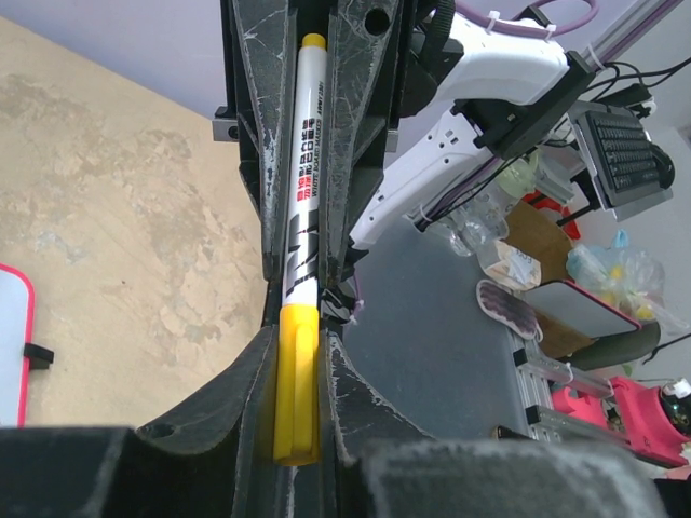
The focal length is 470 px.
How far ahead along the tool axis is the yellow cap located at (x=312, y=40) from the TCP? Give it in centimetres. 7.2 cm or so.
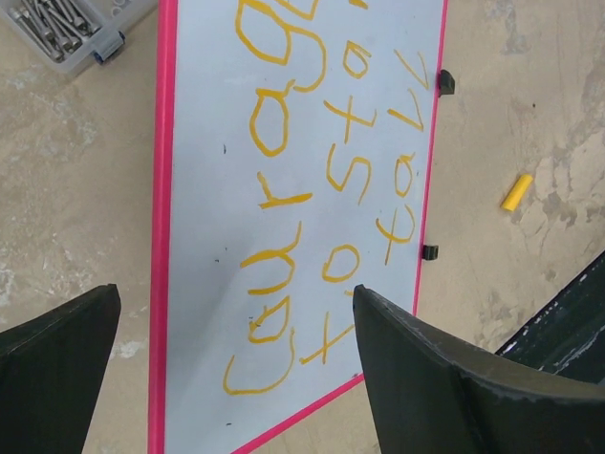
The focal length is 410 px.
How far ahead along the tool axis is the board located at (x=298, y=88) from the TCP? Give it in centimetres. 12.1 cm or so.
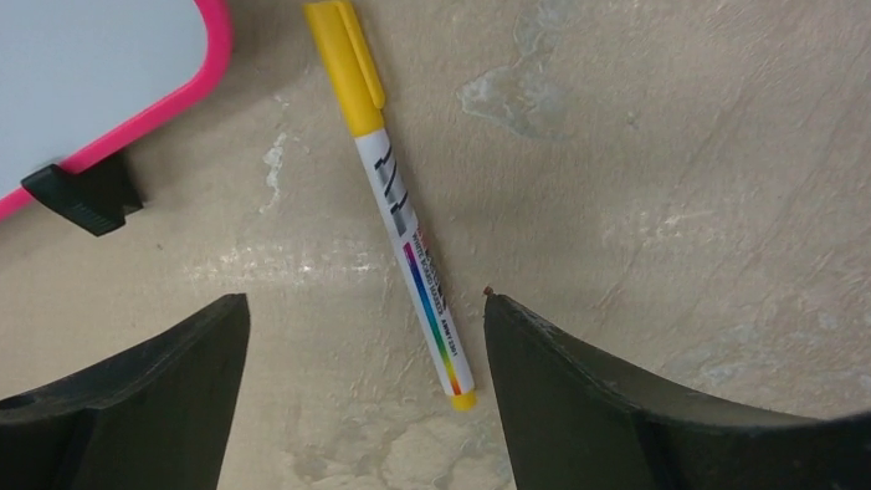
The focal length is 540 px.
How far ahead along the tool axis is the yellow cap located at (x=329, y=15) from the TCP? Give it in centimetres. 6.3 cm or so.
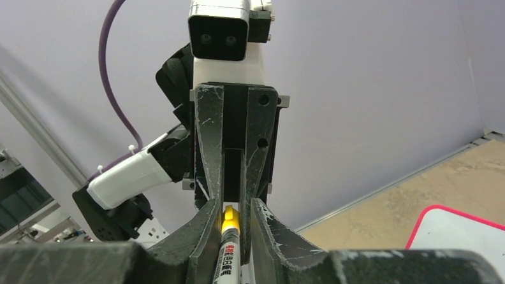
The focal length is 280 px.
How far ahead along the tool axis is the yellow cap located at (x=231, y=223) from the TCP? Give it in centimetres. 0.6 cm or so.
